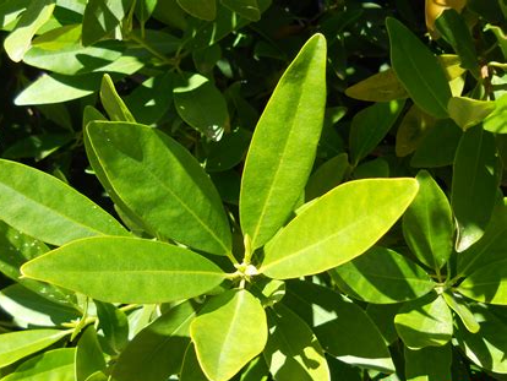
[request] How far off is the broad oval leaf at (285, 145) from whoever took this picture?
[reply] 482 millimetres
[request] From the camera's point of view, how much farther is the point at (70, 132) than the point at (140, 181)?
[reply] 240 millimetres
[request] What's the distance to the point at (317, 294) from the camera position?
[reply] 530 millimetres
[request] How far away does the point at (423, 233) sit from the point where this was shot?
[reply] 537 millimetres
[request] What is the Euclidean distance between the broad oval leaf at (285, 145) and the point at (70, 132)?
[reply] 263 millimetres
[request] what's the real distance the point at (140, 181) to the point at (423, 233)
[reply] 143 millimetres
